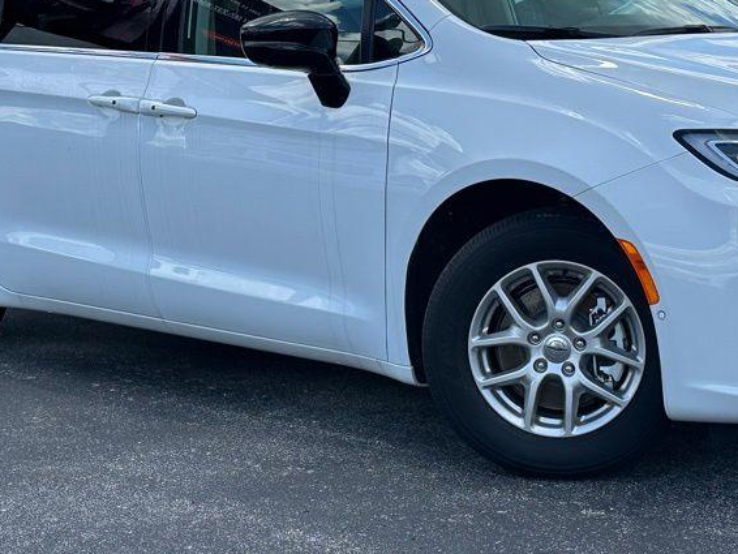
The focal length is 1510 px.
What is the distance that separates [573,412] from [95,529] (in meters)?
1.36

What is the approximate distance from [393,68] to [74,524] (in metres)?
1.62

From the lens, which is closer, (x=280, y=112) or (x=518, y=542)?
(x=518, y=542)

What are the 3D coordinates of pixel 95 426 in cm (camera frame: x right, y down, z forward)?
(-92, 51, 520)

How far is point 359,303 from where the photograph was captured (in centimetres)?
468

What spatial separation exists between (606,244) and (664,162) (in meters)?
0.30

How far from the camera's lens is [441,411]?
4.63 meters

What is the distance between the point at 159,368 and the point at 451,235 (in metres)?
1.92

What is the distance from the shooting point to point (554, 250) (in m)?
4.18

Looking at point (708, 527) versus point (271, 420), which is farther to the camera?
point (271, 420)

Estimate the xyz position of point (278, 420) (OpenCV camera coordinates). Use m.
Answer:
(-0.31, 0.49, 5.19)

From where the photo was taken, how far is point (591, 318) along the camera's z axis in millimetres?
4231

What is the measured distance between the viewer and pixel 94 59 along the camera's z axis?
17.8ft

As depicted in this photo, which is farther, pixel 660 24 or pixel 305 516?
pixel 660 24

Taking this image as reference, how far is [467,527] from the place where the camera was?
405 centimetres

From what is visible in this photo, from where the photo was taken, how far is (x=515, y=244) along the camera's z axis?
425 cm

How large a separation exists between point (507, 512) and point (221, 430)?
1.29m

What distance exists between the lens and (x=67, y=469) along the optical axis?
470cm

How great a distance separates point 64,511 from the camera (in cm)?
430

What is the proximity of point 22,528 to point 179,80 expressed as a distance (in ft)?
5.44

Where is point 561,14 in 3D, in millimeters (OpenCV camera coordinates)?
(617, -842, 4833)
